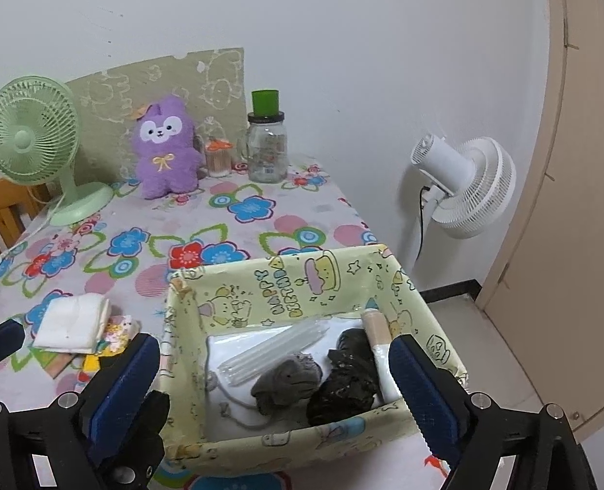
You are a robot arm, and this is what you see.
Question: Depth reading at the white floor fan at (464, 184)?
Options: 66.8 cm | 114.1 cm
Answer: 66.8 cm

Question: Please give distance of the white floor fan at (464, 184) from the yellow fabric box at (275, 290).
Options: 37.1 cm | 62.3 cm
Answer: 62.3 cm

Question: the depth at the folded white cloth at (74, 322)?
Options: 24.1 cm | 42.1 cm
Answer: 24.1 cm

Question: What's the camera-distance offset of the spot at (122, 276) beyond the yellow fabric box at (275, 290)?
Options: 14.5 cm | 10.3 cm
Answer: 10.3 cm

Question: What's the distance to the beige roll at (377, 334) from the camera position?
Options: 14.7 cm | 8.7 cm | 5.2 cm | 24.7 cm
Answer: 24.7 cm

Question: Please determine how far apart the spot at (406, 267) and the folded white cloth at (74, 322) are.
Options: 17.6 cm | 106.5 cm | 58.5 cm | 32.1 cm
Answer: 106.5 cm

